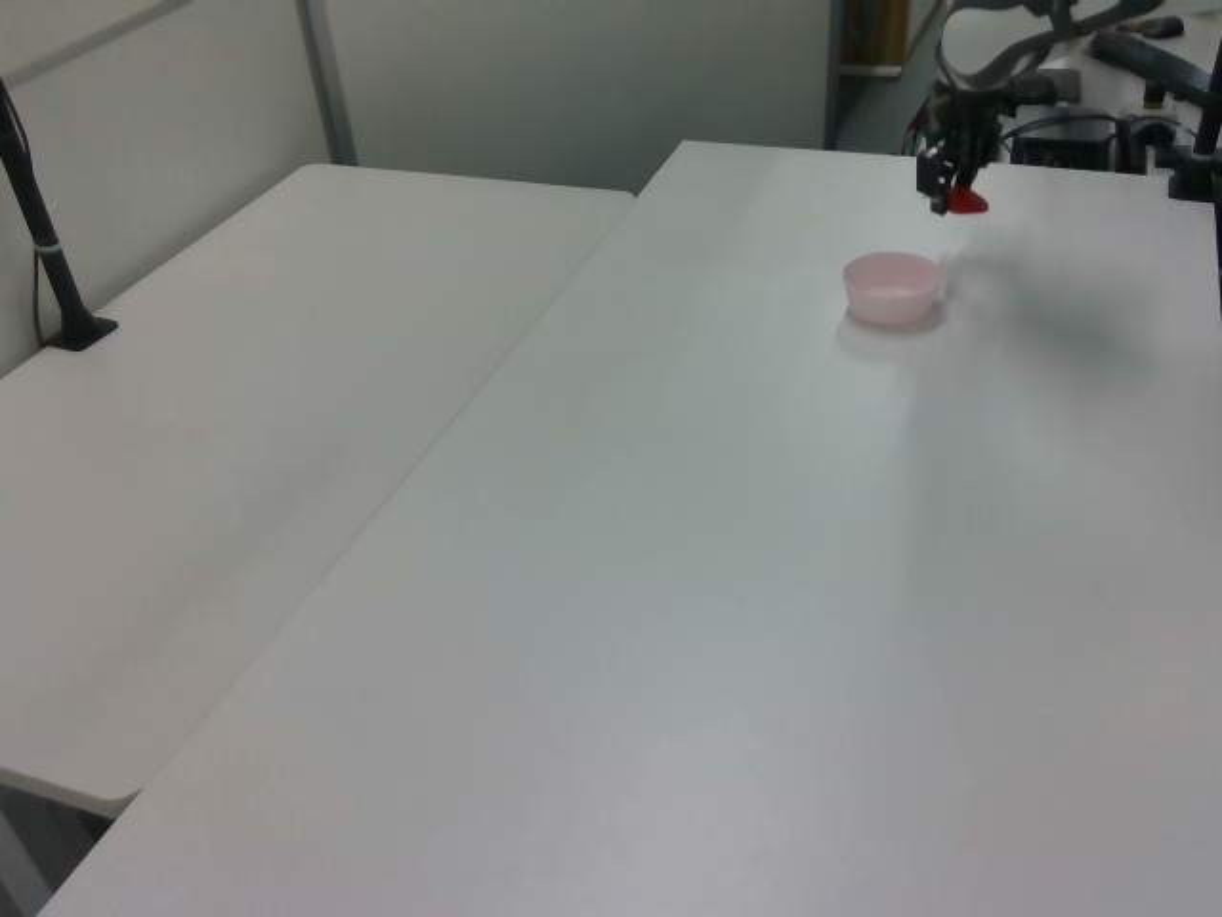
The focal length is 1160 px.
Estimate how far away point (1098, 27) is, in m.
1.105
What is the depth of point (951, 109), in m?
1.383
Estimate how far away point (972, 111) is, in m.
1.373
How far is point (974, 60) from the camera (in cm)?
120.3
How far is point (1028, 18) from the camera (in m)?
1.144
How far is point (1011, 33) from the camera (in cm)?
116.4
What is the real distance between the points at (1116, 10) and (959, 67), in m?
0.177
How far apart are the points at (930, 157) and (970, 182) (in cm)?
10.8
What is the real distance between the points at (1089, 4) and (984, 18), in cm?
11.4
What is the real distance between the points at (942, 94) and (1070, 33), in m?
0.271
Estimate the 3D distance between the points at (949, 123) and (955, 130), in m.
0.011
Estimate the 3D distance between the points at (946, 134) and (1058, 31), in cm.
28.2
